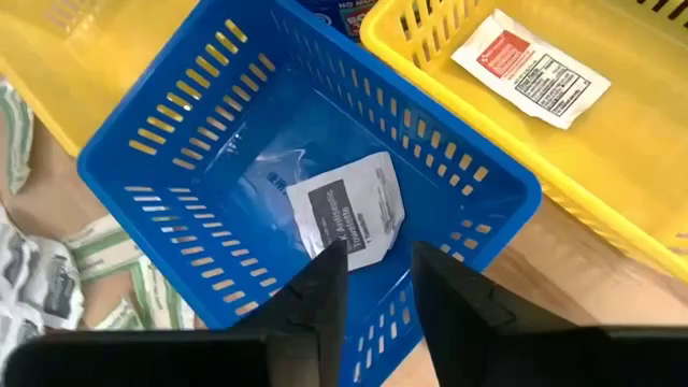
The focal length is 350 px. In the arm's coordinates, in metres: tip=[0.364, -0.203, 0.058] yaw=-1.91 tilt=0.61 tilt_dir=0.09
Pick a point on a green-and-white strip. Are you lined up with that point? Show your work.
Green-and-white strip: pixel (17, 113)
Spot straight below the gripper: (408, 255)
Error right in the image ≈ -0.266 m
Error up in the image ≈ 0.098 m
Image right, in the arm's axes = (cos(yaw), sin(yaw)) = (cos(-1.91), sin(-1.91)) = (-0.333, -0.943)
Image up, in the arm's axes = (-sin(yaw), cos(yaw)) = (0.943, -0.333)
Move = error right * image right + error up * image up = -0.266 * (-0.333, -0.943) + 0.098 * (0.943, -0.333) = (0.181, 0.218) m
New position = tip + move = (0.364, -0.203) + (0.181, 0.218) = (0.545, 0.015) m
Distance to move = sqrt(0.181^2 + 0.218^2) = 0.283 m
Lined up (within 0.02 m)? 0.283 >= 0.02, so no
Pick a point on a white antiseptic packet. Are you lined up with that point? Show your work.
White antiseptic packet: pixel (545, 82)
Spot straight below the gripper: (408, 255)
Error right in the image ≈ 0.066 m
Error up in the image ≈ 0.080 m
Image right, in the arm's axes = (cos(yaw), sin(yaw)) = (cos(-1.91), sin(-1.91)) = (-0.333, -0.943)
Image up, in the arm's axes = (-sin(yaw), cos(yaw)) = (0.943, -0.333)
Move = error right * image right + error up * image up = 0.066 * (-0.333, -0.943) + 0.080 * (0.943, -0.333) = (0.053, -0.089) m
New position = tip + move = (0.364, -0.203) + (0.053, -0.089) = (0.417, -0.292) m
Distance to move = sqrt(0.053^2 + (-0.089)^2) = 0.104 m
Lined up (within 0.02 m)? 0.104 >= 0.02, so no
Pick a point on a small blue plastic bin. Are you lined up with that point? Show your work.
Small blue plastic bin: pixel (263, 102)
Spot straight below the gripper: (408, 255)
Error right in the image ≈ -0.076 m
Error up in the image ≈ 0.084 m
Image right, in the arm's axes = (cos(yaw), sin(yaw)) = (cos(-1.91), sin(-1.91)) = (-0.333, -0.943)
Image up, in the arm's axes = (-sin(yaw), cos(yaw)) = (0.943, -0.333)
Move = error right * image right + error up * image up = -0.076 * (-0.333, -0.943) + 0.084 * (0.943, -0.333) = (0.105, 0.044) m
New position = tip + move = (0.364, -0.203) + (0.105, 0.044) = (0.469, -0.159) m
Distance to move = sqrt(0.105^2 + 0.044^2) = 0.114 m
Lined up (within 0.02 m)? 0.114 >= 0.02, so no
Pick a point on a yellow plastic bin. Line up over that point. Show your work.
Yellow plastic bin: pixel (607, 165)
Spot straight below the gripper: (408, 255)
Error right in the image ≈ 0.088 m
Error up in the image ≈ 0.039 m
Image right, in the arm's axes = (cos(yaw), sin(yaw)) = (cos(-1.91), sin(-1.91)) = (-0.333, -0.943)
Image up, in the arm's axes = (-sin(yaw), cos(yaw)) = (0.943, -0.333)
Move = error right * image right + error up * image up = 0.088 * (-0.333, -0.943) + 0.039 * (0.943, -0.333) = (0.007, -0.096) m
New position = tip + move = (0.364, -0.203) + (0.007, -0.096) = (0.371, -0.299) m
Distance to move = sqrt(0.007^2 + (-0.096)^2) = 0.096 m
Already lined up (within 0.02 m)? 0.096 >= 0.02, so no
